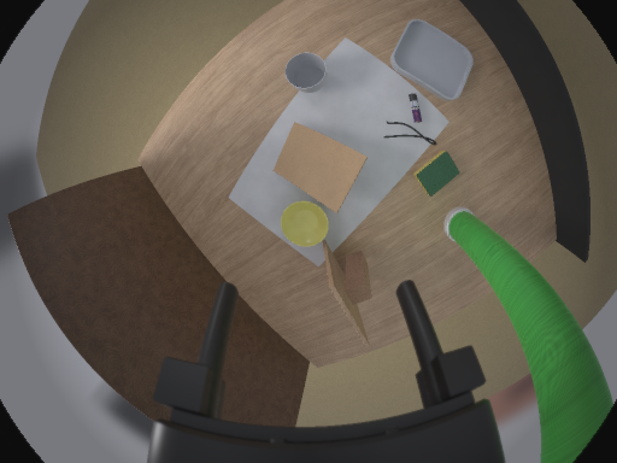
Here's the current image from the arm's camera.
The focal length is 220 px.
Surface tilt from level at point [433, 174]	0°
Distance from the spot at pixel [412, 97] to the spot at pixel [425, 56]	12.4 centimetres
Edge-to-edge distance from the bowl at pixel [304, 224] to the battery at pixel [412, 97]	28.8 centimetres
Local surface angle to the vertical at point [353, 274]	0°
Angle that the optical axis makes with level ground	65°
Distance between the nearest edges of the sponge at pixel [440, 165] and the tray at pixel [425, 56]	12.1 centimetres
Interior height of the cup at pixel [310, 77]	6.5 centimetres
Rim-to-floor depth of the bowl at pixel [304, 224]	2.5 centimetres
